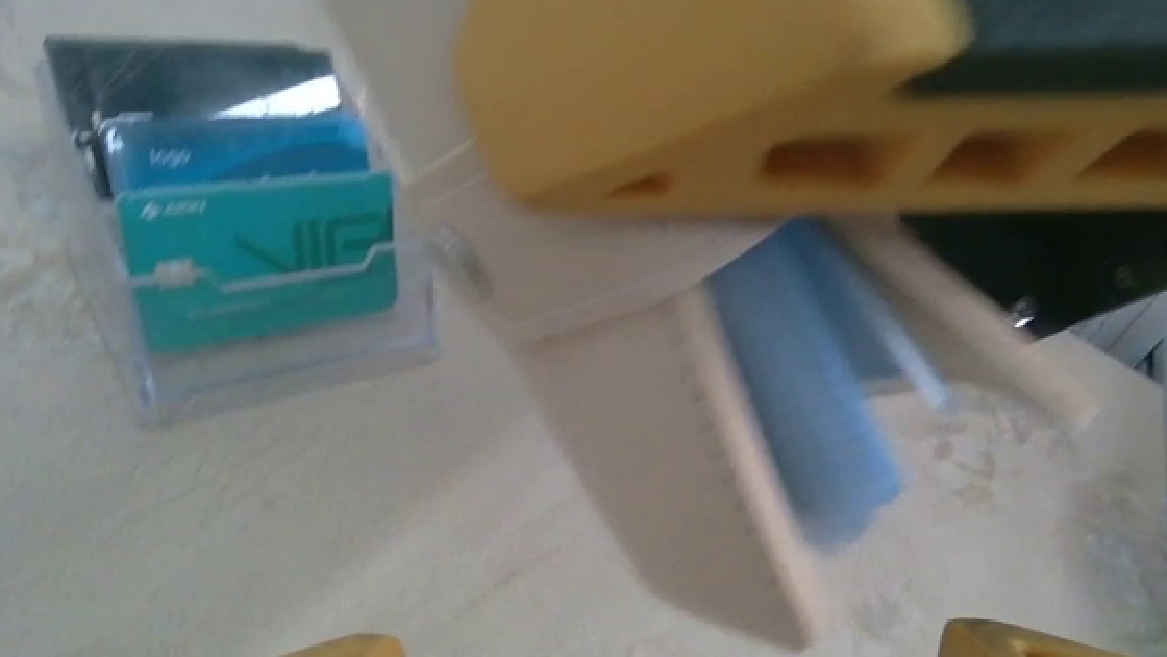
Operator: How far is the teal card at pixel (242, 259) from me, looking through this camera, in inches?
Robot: It's roughly 11.1 inches from the lens.
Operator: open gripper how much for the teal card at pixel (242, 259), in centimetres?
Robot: Close to 5.5 centimetres.
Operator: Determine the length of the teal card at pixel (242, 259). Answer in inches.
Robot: 3.5 inches end to end.
